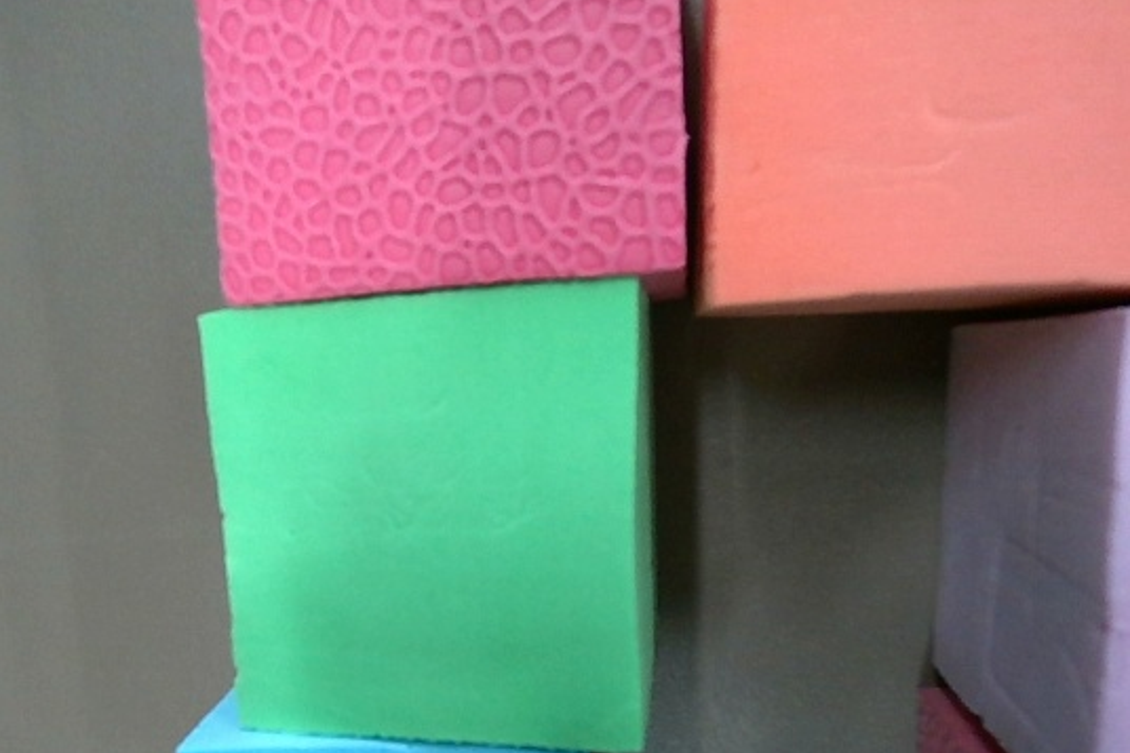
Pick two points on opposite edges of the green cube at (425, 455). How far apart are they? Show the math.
True span ≈ 5.8 cm
Opposite edges: (422, 294), (433, 739)
Span in the image = sqrt((433 - 422)^2 + (739 - 294)^2) = 445 px
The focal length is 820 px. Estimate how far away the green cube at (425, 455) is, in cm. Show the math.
Depth = focal length * true span / span in the image = 820 * 5.8 / 445 = 10.7 cm
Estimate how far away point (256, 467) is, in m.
0.111
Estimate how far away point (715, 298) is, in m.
0.095
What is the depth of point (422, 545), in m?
0.106
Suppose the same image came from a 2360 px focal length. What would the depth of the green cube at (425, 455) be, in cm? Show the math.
Depth = focal length * true span / span in the image = 2360 * 5.8 / 445 = 30.8 cm
